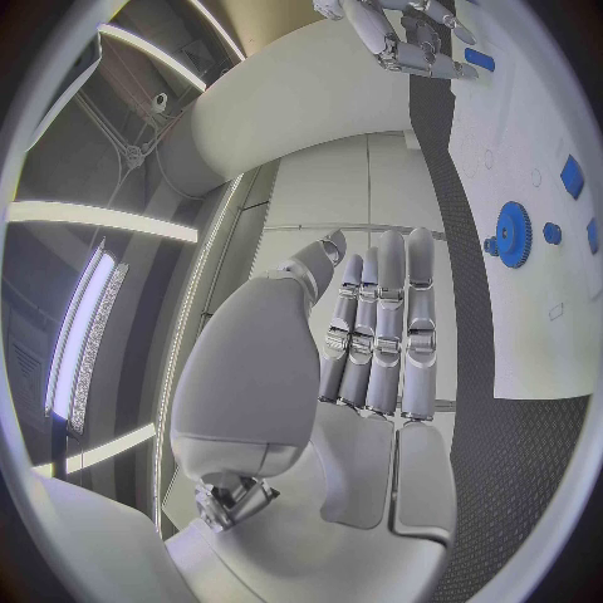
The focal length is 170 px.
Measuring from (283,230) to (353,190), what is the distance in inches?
23.52

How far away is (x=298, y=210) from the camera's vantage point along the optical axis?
1285mm

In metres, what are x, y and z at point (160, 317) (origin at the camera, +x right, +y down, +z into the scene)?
(-1.473, 0.115, 1.384)

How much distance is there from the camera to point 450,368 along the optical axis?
0.706m

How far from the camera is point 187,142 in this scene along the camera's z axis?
109.1 cm

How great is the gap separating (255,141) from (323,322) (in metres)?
1.302

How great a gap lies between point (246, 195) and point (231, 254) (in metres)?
0.753

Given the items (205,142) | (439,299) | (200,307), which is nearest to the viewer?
(439,299)

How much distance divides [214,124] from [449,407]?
2.252 m

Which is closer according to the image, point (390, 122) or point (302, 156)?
point (390, 122)

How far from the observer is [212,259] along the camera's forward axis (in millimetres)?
1689

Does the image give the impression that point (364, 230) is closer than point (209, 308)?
Yes

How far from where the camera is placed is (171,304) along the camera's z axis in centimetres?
135.6

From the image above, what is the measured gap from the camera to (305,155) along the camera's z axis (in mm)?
1448

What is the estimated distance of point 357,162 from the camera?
1222mm

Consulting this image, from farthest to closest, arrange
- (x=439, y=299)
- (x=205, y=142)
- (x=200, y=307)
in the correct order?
1. (x=200, y=307)
2. (x=205, y=142)
3. (x=439, y=299)

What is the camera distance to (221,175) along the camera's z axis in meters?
1.450

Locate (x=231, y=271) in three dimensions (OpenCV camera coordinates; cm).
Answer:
(-75.2, -25.8, 166.8)

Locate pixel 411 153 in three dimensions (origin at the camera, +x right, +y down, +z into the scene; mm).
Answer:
(909, -1018, 1079)

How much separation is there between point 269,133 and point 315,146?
539 millimetres

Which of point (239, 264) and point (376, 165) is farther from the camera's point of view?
point (239, 264)

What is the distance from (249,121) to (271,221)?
0.703m

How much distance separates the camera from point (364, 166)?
1188mm
